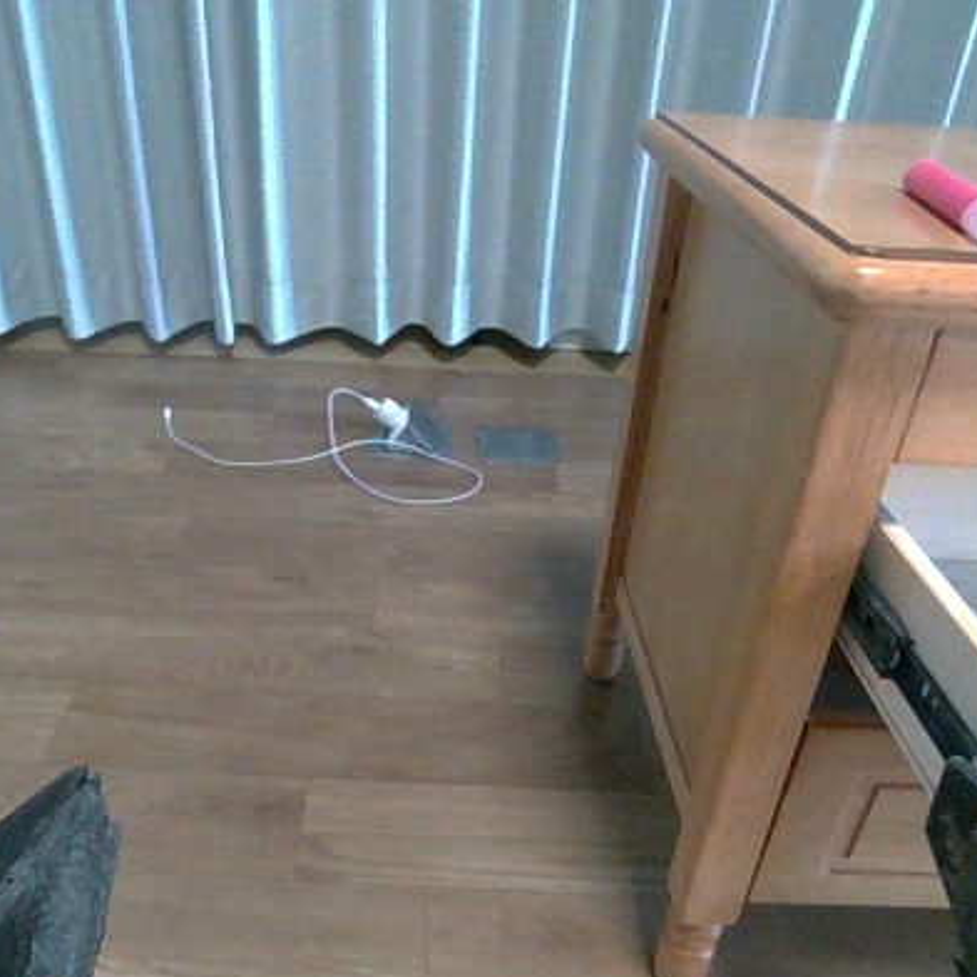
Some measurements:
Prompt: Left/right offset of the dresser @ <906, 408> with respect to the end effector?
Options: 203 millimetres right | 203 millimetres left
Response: 203 millimetres right

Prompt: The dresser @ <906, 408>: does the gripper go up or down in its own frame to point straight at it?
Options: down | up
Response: down

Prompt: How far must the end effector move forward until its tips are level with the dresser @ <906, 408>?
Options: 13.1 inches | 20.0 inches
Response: 13.1 inches

